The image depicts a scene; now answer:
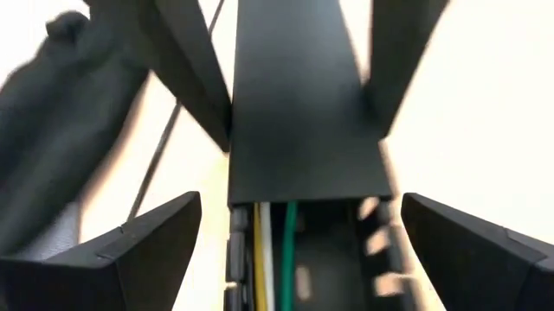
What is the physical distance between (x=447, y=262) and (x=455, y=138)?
94mm

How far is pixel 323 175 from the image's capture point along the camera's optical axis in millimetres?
100

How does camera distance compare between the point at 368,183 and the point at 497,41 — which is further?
the point at 497,41

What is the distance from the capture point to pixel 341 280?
0.12 metres

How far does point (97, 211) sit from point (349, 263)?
127 mm

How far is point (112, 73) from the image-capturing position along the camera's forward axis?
17.4 cm

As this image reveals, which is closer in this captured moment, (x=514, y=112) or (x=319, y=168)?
(x=319, y=168)

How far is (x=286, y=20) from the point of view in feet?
0.44

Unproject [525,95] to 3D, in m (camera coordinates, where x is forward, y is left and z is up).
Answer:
(0.164, -0.145, 0.037)

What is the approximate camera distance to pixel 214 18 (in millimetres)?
222

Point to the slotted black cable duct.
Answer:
(298, 148)

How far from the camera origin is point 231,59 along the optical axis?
0.20 m

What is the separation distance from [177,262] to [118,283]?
0.089 ft

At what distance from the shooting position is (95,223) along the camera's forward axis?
0.14 metres

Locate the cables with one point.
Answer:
(267,250)

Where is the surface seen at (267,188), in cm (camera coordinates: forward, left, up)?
(9.9, 0.4, -1.1)

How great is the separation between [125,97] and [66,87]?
0.116 ft

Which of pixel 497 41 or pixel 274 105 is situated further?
pixel 497 41

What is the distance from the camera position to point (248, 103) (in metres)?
0.12
